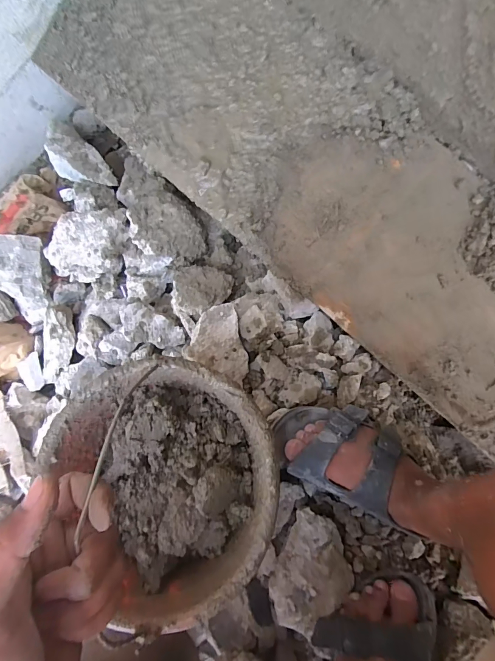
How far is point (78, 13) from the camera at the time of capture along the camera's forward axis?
2.005ft

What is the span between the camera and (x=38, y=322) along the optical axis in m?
0.72

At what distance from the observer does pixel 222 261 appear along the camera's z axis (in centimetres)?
62.6

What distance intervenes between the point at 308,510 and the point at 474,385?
12.08 inches

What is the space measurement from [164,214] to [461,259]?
18.88 inches

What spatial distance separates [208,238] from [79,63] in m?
0.36

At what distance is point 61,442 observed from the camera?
0.37 meters

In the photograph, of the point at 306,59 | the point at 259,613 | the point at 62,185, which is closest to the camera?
the point at 259,613

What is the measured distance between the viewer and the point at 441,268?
55.5 centimetres

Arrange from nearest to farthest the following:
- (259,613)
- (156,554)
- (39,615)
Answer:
1. (39,615)
2. (156,554)
3. (259,613)

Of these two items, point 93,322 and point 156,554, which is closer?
point 156,554

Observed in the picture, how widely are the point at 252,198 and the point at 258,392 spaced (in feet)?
0.98

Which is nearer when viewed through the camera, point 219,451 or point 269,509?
point 269,509

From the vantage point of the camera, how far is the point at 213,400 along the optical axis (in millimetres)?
417

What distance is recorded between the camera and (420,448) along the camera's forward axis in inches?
20.04

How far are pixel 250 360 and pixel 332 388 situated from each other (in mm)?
135

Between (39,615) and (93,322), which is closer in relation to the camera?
(39,615)

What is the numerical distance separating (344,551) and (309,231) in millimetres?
455

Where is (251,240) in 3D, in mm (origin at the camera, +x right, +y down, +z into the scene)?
(6, -139, 555)

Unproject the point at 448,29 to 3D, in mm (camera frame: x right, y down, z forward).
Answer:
(235, -352, 422)

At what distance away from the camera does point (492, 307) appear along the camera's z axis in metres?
0.55

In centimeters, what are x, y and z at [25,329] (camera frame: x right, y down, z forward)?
(-44.4, -0.2, 72.1)

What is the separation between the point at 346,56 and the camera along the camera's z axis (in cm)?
54.7
